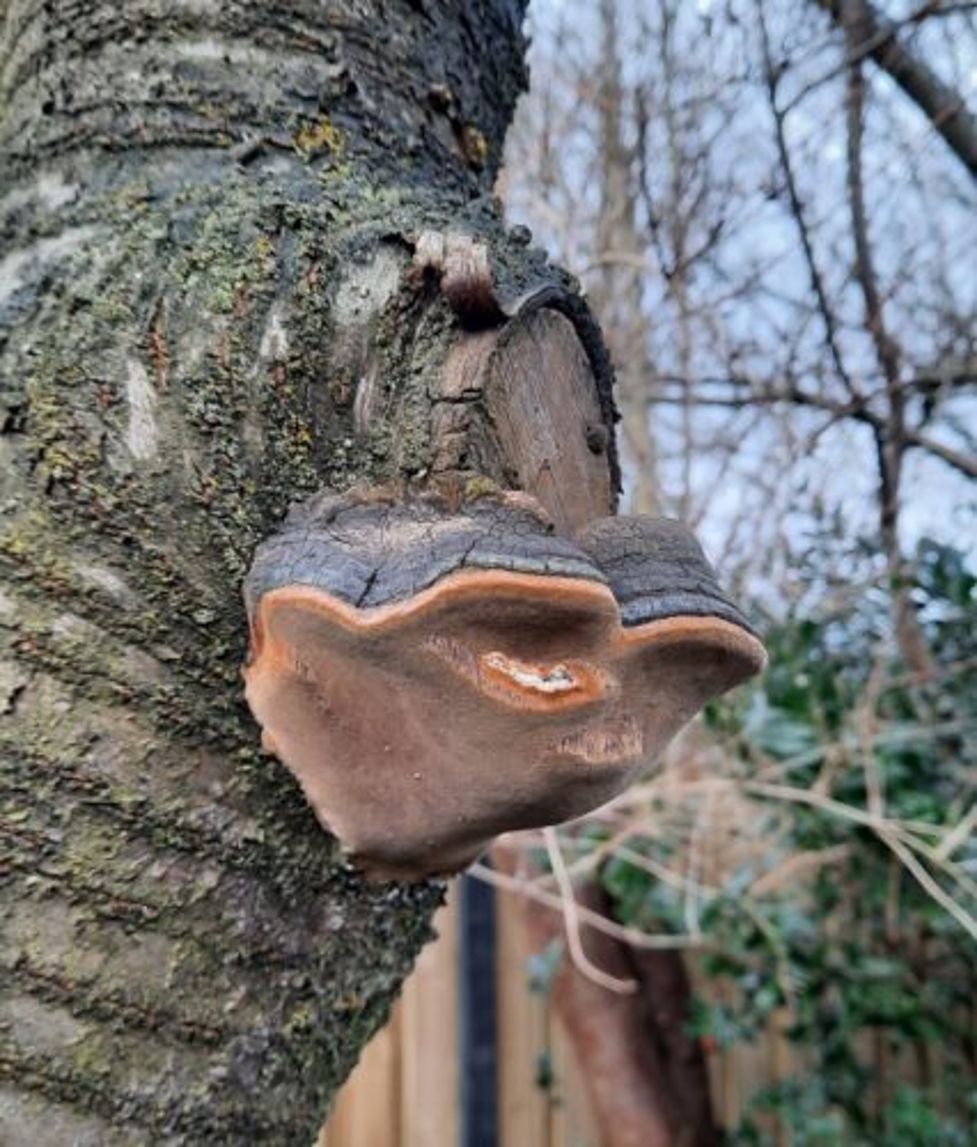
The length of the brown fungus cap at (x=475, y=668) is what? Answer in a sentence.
Measured along its longest side, the brown fungus cap at (x=475, y=668) is about 12.0 centimetres.
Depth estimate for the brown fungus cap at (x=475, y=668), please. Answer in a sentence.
The brown fungus cap at (x=475, y=668) is at a depth of 42.7 centimetres.
